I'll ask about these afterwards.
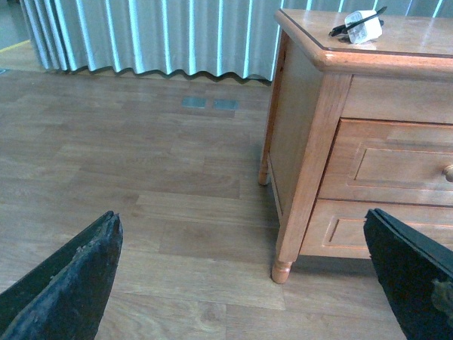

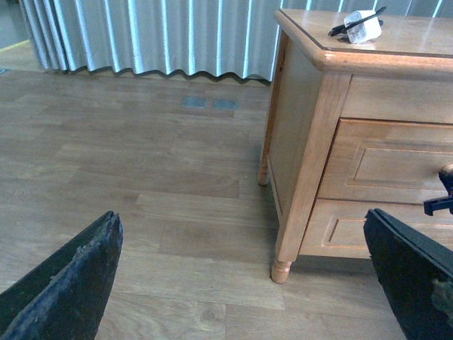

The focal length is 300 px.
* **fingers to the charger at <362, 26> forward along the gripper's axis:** 34 cm
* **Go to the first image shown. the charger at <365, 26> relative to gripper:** right by 19 cm, up by 3 cm, forward by 34 cm
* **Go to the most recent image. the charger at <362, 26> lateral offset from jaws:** right by 18 cm
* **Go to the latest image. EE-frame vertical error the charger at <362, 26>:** up by 3 cm
